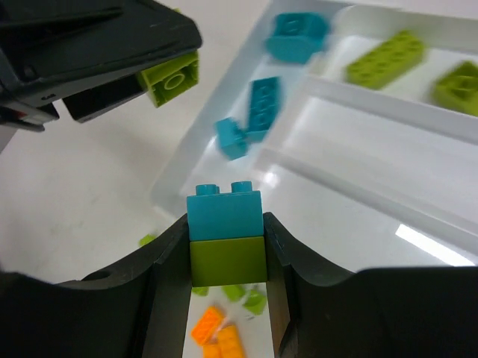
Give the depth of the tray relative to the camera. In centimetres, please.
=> 25.6 centimeters
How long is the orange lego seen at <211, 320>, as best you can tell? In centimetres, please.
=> 3.3 centimeters
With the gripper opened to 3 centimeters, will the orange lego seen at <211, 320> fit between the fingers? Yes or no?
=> yes
